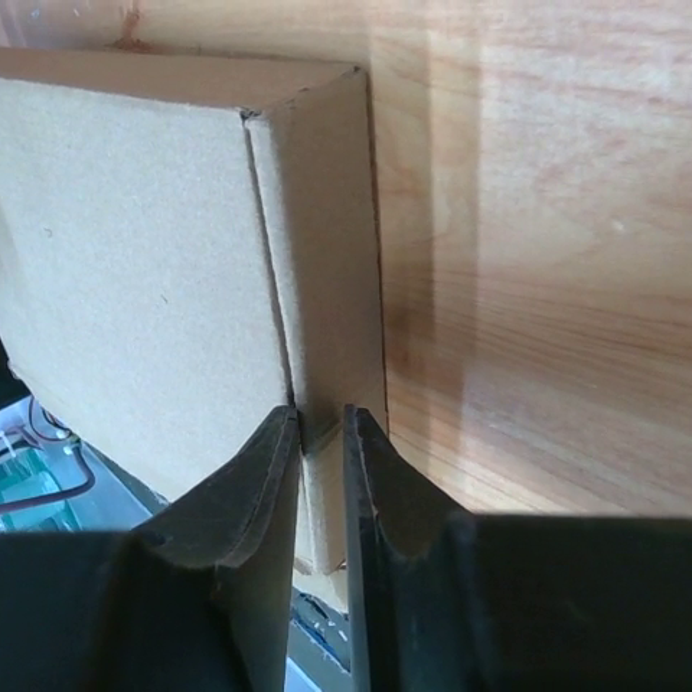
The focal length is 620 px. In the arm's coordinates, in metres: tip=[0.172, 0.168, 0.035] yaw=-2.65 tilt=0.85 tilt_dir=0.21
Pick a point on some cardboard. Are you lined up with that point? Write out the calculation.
Cardboard: pixel (154, 180)
Going straight down, the gripper lands at: (367, 372)
Error right in the image ≈ -0.038 m
Error up in the image ≈ 0.050 m
Image right, in the arm's axes = (cos(yaw), sin(yaw)) = (cos(-2.65), sin(-2.65)) = (-0.882, -0.472)
Image up, in the arm's axes = (-sin(yaw), cos(yaw)) = (0.472, -0.882)
Move = error right × image right + error up × image up = -0.038 × (-0.882, -0.472) + 0.050 × (0.472, -0.882) = (0.057, -0.026) m
Goal = tip + move = (0.172, 0.168) + (0.057, -0.026) = (0.229, 0.142) m
Length of the move = √(0.057² + (-0.026)²) = 0.063 m
Lined up (within 0.02 m)? 0.063 ≥ 0.02, so no
